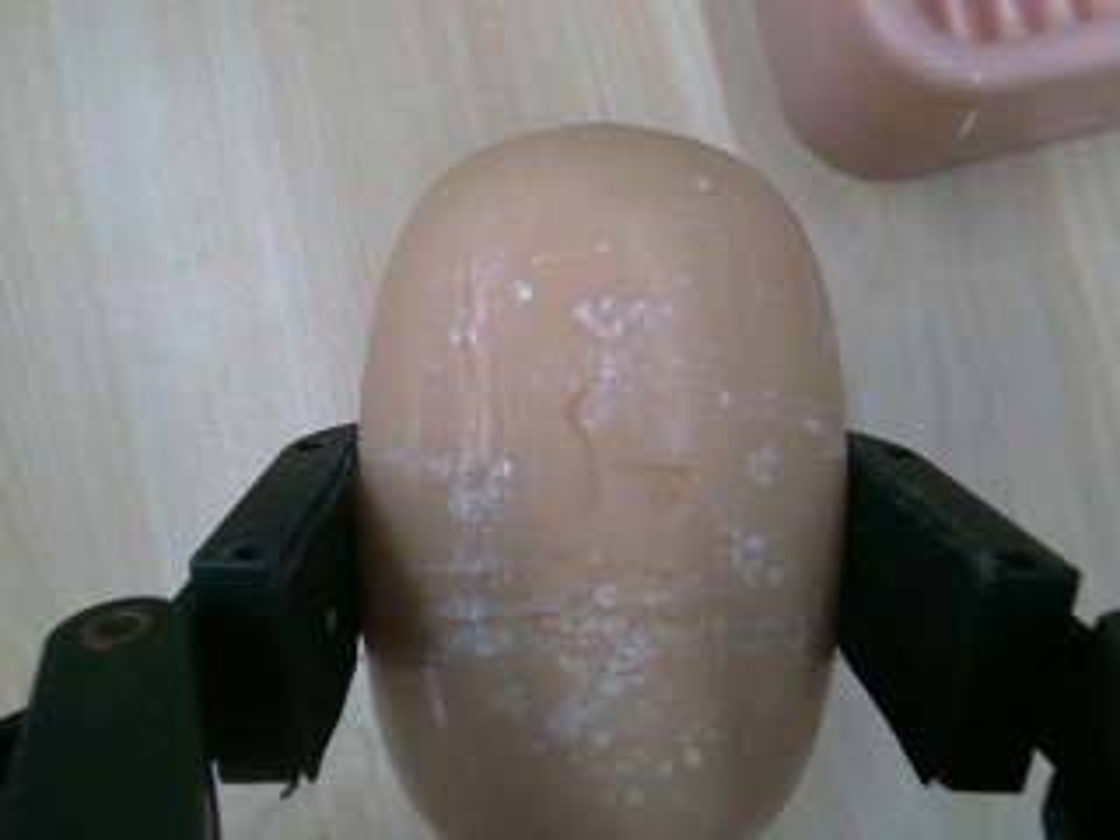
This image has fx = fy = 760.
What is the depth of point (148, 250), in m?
0.15
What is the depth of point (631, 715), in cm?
7.1
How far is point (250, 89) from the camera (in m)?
0.15
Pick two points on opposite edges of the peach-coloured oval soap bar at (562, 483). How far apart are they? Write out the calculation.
Real size ≈ 5.1 cm
Edge pixels: (362, 483), (841, 483)
Size in the image = 841 - 362 = 479 px
